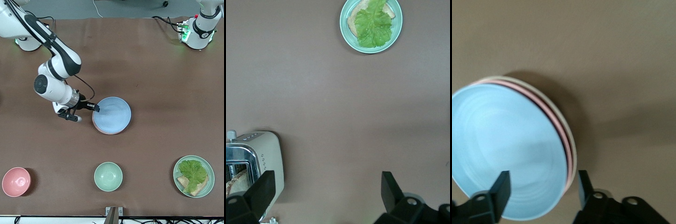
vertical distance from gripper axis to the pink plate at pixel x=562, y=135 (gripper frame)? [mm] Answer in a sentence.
In the gripper frame, the vertical correction needed to align with the pink plate at pixel x=562, y=135 is 28 mm up.

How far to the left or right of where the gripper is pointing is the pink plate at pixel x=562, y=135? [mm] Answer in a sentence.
Lining my fingers up with the pink plate at pixel x=562, y=135 takes a sideways move of 19 mm to the right.

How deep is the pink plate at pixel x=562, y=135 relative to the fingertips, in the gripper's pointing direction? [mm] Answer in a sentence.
Projected onto the approach axis, the distance from the fingertips to the pink plate at pixel x=562, y=135 comes to 47 mm.

